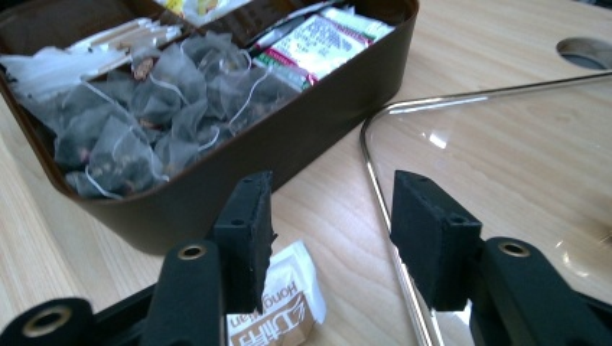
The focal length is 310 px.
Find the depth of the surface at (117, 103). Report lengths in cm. It's about 19.1 cm away.
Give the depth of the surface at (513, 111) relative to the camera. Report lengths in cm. Close to 23.6 cm.
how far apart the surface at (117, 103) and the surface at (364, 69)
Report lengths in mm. About 154 mm.
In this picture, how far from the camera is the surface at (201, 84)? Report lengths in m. Maybe 0.194 m.
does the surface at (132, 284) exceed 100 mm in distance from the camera Yes.
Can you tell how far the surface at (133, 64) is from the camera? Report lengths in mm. 210 mm.
